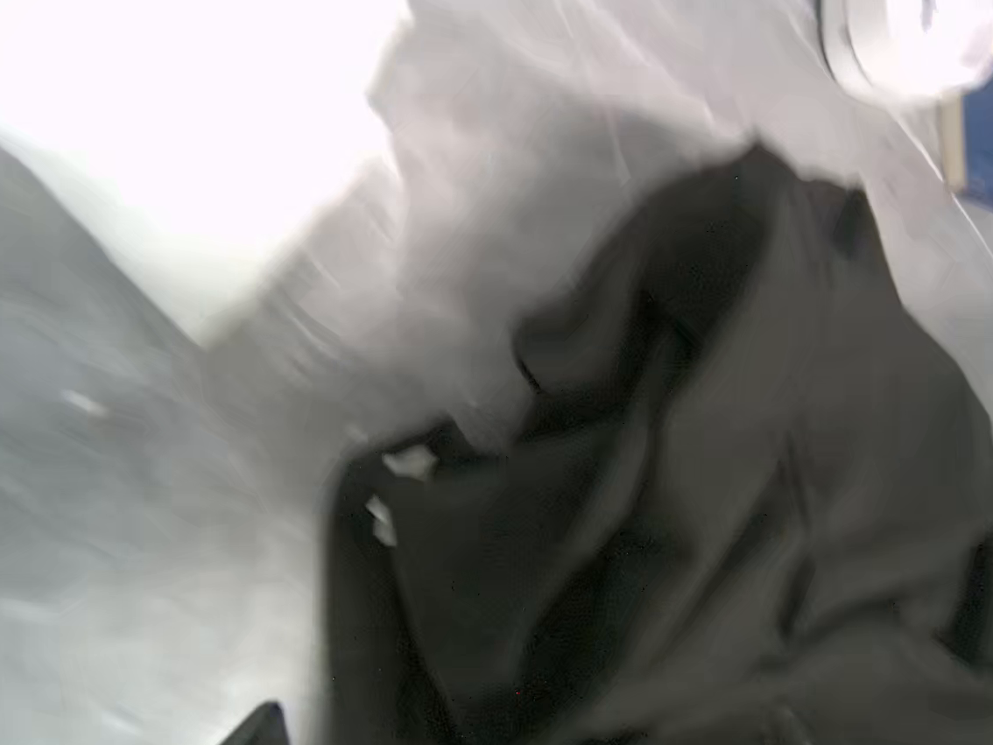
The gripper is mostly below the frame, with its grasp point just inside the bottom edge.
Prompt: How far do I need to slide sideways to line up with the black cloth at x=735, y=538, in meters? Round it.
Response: Right by 0.05 meters.

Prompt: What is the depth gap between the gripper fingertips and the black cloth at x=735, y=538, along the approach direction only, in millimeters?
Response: Approx. 54 millimeters.

